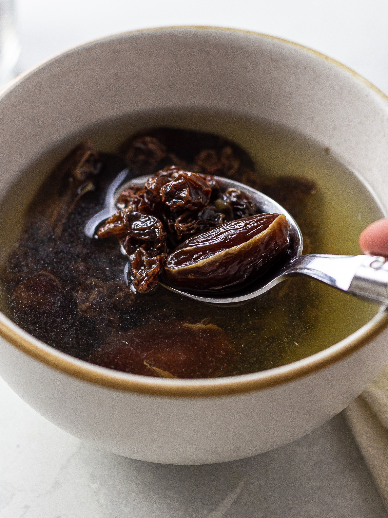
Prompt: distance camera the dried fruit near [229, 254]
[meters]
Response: It's about 0.222 meters away.

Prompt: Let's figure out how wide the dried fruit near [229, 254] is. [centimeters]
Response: 1.7 centimeters

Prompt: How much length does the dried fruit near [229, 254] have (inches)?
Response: Somewhere around 1.5 inches.

